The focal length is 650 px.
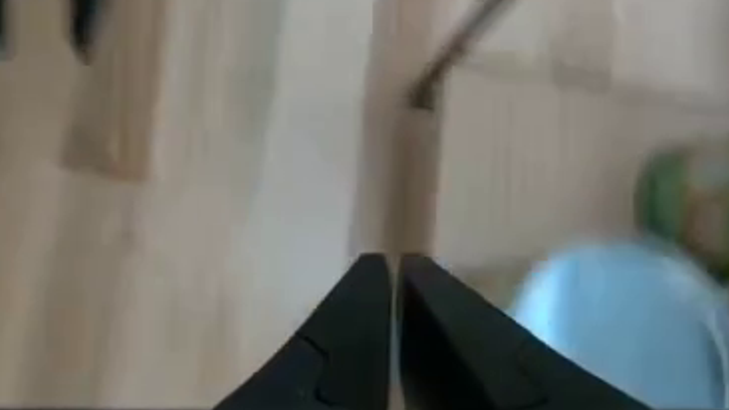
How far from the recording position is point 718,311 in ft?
0.569

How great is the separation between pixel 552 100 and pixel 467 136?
0.043m

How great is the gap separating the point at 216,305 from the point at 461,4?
18.9cm

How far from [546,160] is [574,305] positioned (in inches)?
4.62

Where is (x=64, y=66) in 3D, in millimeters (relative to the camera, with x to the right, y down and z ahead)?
(-132, -61, 276)

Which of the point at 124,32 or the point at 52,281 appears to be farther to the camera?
the point at 124,32

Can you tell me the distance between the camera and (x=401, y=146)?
0.306m

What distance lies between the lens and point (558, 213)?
0.268 m

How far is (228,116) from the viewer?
0.950 feet

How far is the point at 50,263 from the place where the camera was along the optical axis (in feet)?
0.862

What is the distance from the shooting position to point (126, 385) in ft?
0.861

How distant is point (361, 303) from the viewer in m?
0.085

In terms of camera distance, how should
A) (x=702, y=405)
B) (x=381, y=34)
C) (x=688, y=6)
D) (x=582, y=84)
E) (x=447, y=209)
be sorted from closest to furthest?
(x=702, y=405), (x=447, y=209), (x=582, y=84), (x=381, y=34), (x=688, y=6)

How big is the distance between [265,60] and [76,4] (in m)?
0.128

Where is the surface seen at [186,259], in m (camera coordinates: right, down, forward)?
(-0.077, 0.023, 0.276)

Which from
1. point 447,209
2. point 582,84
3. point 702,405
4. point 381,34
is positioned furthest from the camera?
point 381,34

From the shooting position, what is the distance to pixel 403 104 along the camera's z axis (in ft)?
1.017

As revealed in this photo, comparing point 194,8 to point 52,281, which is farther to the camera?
point 194,8

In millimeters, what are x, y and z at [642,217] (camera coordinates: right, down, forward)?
(114, 5, 272)

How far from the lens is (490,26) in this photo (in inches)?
12.86

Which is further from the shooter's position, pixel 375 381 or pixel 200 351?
pixel 200 351

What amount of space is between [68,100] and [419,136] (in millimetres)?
159

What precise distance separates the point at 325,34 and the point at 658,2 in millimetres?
186
